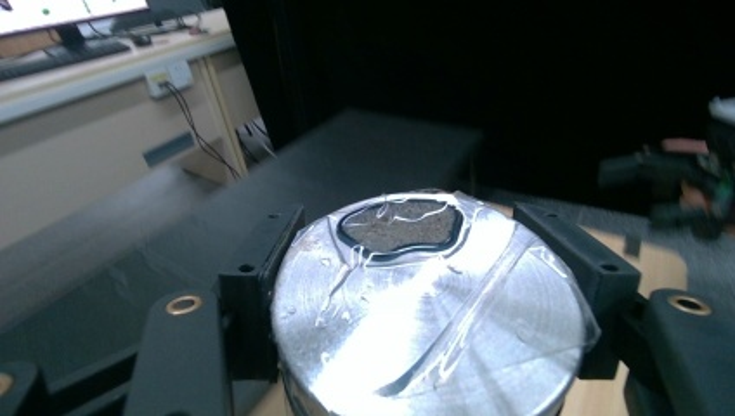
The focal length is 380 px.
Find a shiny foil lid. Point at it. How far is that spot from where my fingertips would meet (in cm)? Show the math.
Where the fingertips would meet: pixel (399, 233), depth ≈ 11.4 cm
Shiny foil lid: pixel (420, 304), depth ≈ 7.2 cm
Ahead = object depth - fingertip depth = 7.2 - 11.4 = -4.2 cm
Right of the fingertips ≈ 0.0 cm
Down from the fingertips ≈ 1.1 cm
Total distance = √(ahead² + right² + down²) = √((-4.2)² + 0.0² + 1.1²) = 4.3 cm
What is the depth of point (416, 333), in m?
0.068
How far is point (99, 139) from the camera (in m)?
1.301
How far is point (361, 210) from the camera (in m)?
0.095
